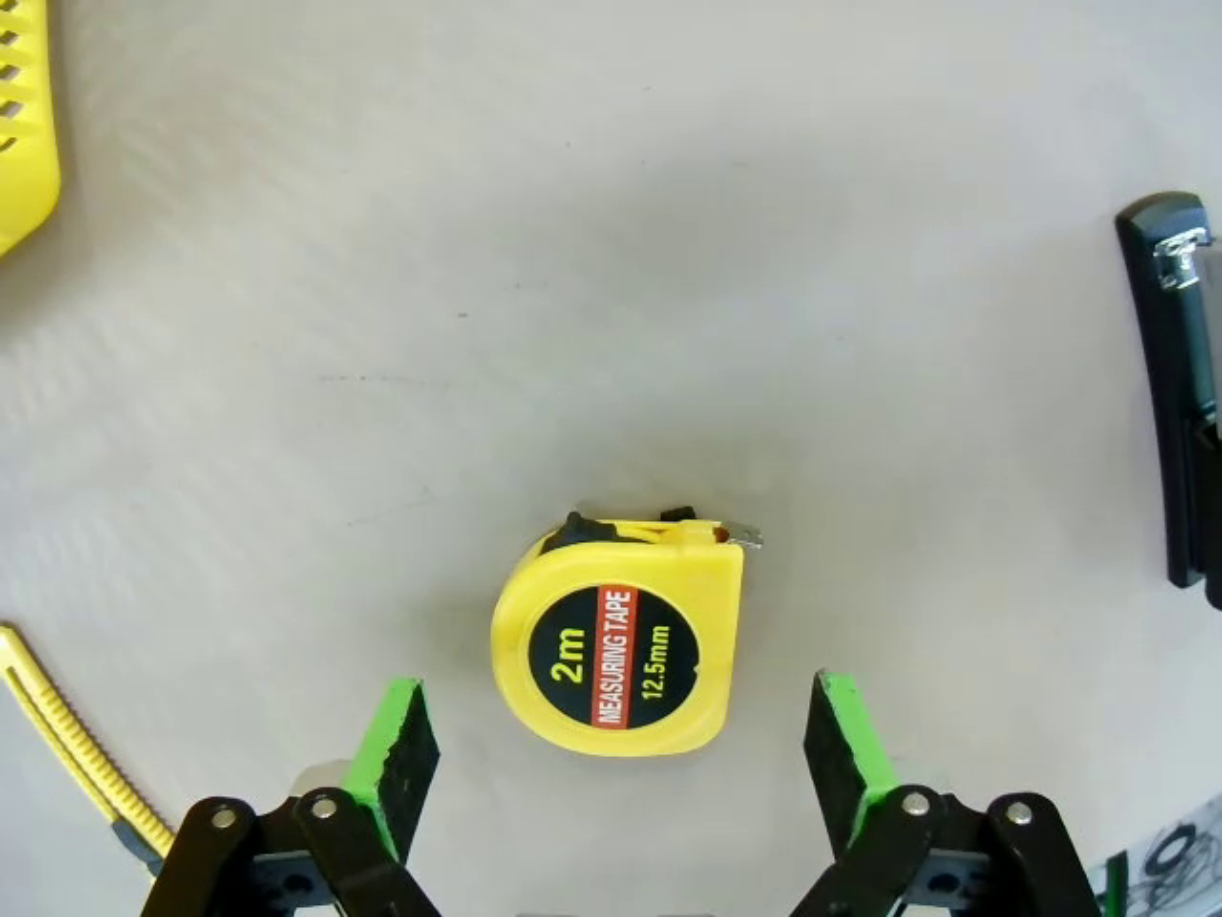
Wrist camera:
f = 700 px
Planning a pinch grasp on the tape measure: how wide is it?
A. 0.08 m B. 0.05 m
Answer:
B
